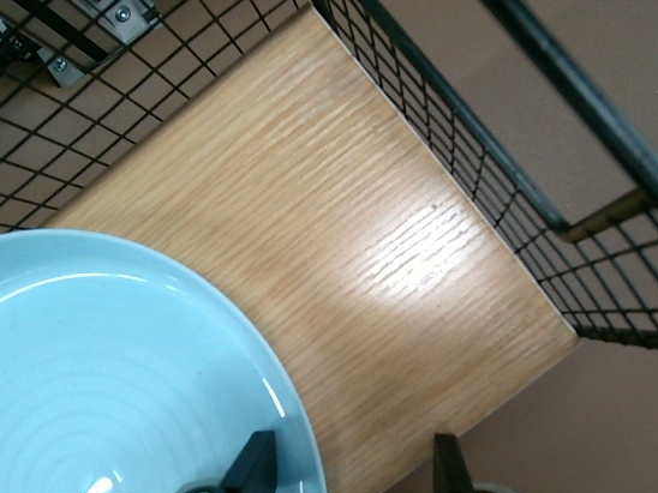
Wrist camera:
What's the z-distance of the plate seen at (139, 380) from the camera?
16.1 cm

Compute the lateral displacement of the plate seen at (139, 380) from the center of the fingertips.
Left 7.6 cm

